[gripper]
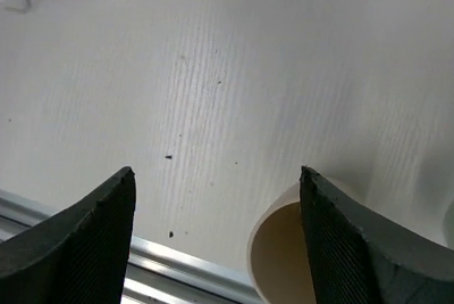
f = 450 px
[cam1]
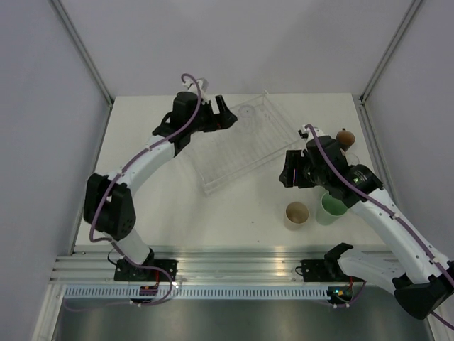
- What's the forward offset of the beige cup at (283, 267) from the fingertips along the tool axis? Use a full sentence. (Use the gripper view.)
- The beige cup at (283, 267) lies ahead of the gripper tips, along the gripper axis, by 3.0 cm.
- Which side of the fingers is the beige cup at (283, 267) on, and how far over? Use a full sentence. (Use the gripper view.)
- Laterally, the beige cup at (283, 267) lies away from the gripper tips by 4.2 cm right.
